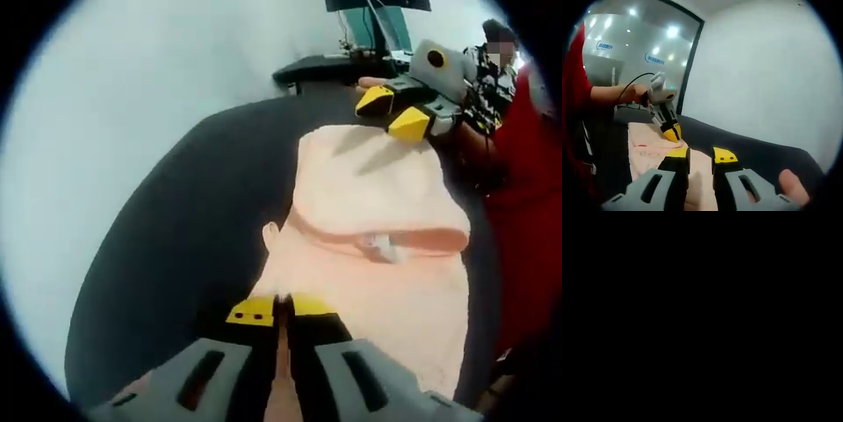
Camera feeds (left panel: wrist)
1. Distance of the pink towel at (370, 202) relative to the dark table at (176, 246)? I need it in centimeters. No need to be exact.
The distance is about 22 centimeters.
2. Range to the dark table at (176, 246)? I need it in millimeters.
The camera is 200 millimeters from the dark table at (176, 246).
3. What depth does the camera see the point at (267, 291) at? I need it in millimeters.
Around 130 millimeters.
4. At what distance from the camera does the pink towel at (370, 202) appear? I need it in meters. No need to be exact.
Its depth is about 0.15 meters.
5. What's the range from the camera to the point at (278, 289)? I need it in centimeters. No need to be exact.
I'd say 13 centimeters.
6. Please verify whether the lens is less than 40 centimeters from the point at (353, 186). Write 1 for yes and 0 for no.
1
